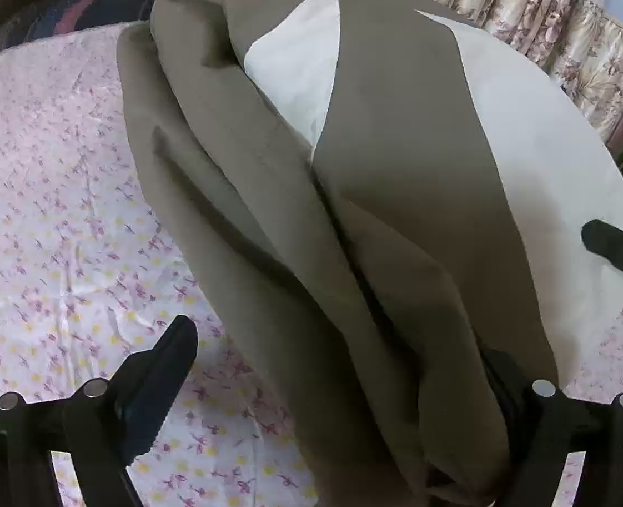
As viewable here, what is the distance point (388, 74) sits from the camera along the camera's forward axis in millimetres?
113

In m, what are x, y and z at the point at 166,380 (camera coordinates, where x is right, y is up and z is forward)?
(-0.039, -0.035, 0.084)

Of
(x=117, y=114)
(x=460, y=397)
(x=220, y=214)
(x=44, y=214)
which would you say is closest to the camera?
(x=460, y=397)

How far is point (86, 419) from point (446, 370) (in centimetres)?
8.1

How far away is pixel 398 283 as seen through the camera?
0.082 meters

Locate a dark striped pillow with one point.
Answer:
(51, 4)

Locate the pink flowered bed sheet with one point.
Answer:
(8, 207)

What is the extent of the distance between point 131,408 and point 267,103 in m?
0.112

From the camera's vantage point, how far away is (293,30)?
12.4 centimetres

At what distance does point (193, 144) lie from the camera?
0.388ft

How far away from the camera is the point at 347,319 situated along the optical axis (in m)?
0.085

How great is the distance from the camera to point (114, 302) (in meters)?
0.136

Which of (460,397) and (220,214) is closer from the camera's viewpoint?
(460,397)

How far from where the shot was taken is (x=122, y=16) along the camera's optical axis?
82.1 cm

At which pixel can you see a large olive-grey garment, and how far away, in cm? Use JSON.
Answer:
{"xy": [313, 207], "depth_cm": 9.5}

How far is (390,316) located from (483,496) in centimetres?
5.0

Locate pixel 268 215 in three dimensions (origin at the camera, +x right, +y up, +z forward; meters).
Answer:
(-0.012, 0.011, 0.098)

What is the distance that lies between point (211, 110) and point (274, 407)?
0.376ft

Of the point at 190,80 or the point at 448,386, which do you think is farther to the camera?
the point at 190,80

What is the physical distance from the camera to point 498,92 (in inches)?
4.82
